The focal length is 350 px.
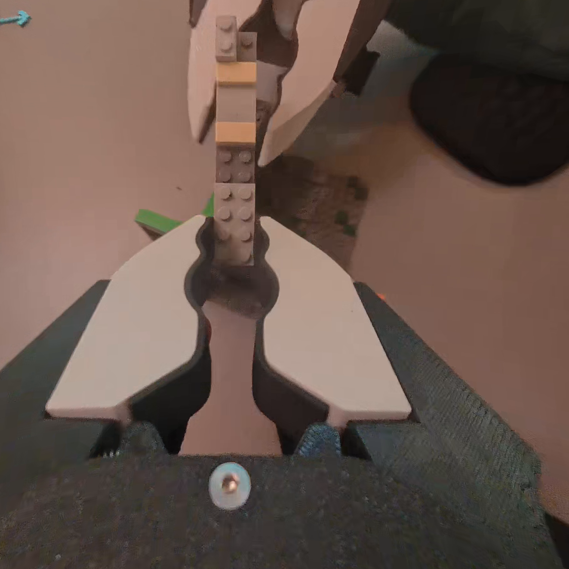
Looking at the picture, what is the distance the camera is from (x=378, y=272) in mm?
260

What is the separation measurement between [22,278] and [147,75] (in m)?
0.200

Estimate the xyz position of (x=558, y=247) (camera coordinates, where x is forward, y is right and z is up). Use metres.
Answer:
(0.278, 0.192, 0.031)

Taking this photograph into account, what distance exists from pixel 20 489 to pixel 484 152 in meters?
0.315

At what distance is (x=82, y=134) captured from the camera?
25.6 centimetres

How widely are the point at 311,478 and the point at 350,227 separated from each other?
0.743ft

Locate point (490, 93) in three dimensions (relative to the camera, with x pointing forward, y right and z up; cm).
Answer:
(27.6, 15.5, 15.0)

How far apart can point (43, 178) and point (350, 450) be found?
29.4 centimetres

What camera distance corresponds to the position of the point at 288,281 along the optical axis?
96mm

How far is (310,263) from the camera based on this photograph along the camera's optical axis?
0.337 feet

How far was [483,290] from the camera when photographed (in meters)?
0.265

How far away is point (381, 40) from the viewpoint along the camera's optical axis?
304 millimetres

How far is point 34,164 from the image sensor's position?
24.6cm

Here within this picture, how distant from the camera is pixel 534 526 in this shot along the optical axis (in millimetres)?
59

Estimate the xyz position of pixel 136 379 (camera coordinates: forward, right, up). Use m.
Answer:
(0.066, -0.029, -0.018)

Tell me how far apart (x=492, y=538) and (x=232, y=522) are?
0.036 meters

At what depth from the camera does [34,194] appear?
0.241 metres
